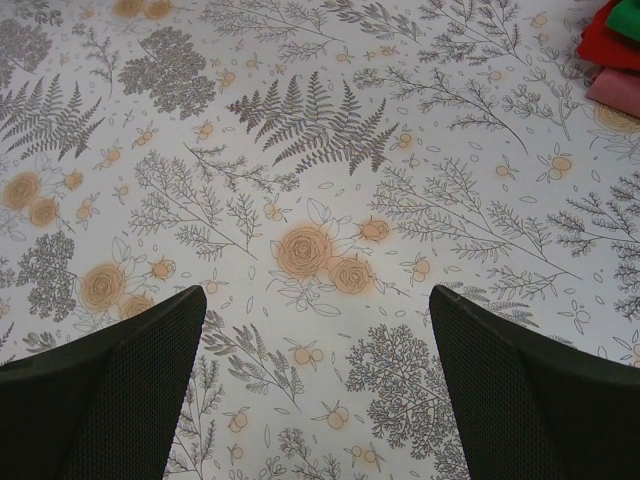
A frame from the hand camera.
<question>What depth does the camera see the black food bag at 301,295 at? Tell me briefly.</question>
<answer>This photo doesn't show any black food bag.</answer>
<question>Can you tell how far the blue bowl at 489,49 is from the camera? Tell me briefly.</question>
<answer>I don't see a blue bowl.</answer>
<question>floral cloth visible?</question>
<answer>yep</answer>
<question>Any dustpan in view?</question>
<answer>nope</answer>
